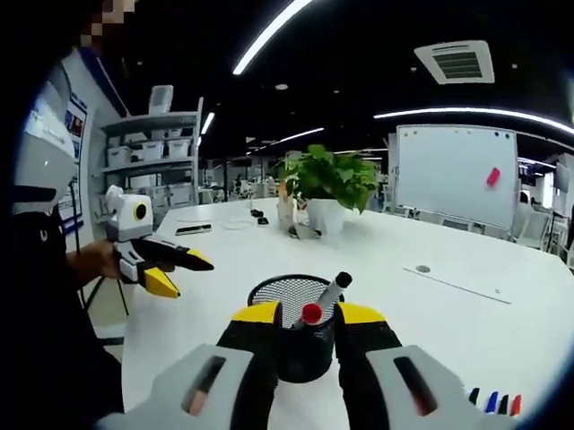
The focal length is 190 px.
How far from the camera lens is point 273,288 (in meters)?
0.199

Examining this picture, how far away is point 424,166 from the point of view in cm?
107.2

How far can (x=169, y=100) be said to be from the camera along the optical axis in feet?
5.517

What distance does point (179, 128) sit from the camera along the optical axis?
2.224 metres

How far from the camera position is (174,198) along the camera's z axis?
203.2 centimetres

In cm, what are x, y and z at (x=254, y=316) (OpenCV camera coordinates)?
(-2.3, 5.1, 8.5)

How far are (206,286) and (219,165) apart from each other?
532.4 centimetres

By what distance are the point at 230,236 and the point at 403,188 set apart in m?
1.196

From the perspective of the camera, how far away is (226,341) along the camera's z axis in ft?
0.208

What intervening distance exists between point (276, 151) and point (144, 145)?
4342 mm

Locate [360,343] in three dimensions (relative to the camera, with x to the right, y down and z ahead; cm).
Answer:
(2.6, 5.4, 6.5)

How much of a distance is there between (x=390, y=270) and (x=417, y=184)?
3.331 ft

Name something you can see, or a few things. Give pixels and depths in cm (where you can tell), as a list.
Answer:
- shelf (152, 152): 176.9 cm
- wall poster (73, 125)

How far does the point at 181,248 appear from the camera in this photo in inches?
9.58

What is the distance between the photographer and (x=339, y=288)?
6.45 inches

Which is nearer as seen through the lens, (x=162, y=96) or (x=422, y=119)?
(x=162, y=96)

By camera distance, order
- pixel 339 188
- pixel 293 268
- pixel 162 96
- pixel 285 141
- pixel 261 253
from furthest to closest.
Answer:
pixel 285 141
pixel 162 96
pixel 339 188
pixel 261 253
pixel 293 268

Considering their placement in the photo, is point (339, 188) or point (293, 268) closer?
point (293, 268)
